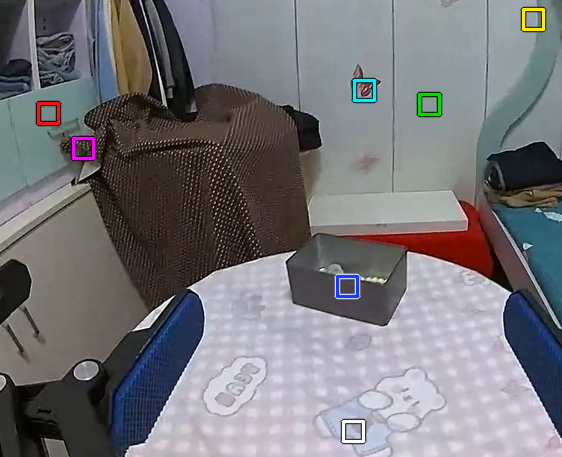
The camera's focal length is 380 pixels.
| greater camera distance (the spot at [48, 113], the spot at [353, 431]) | The spot at [48, 113]. |
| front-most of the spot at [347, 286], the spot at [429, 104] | The spot at [347, 286]. |
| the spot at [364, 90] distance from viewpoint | 144.6 centimetres. |
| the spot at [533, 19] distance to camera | 110.5 centimetres. |
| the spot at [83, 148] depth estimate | 95.2 centimetres. |
